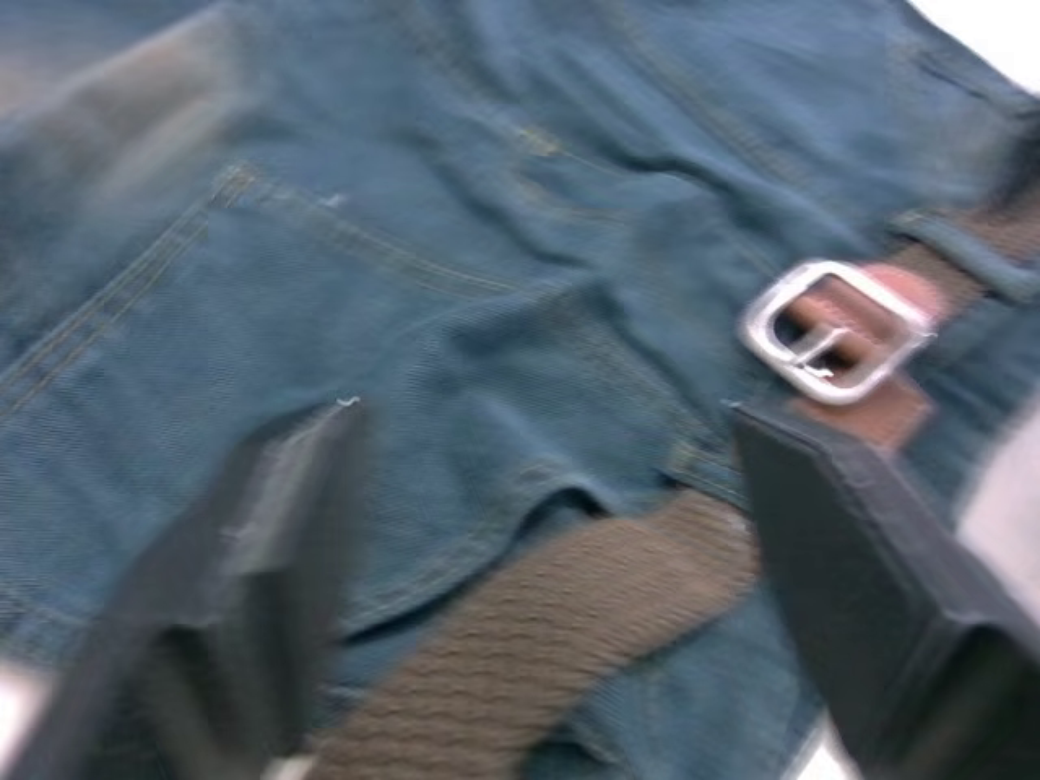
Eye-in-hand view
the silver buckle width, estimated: 51 mm.
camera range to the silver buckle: 199 mm.
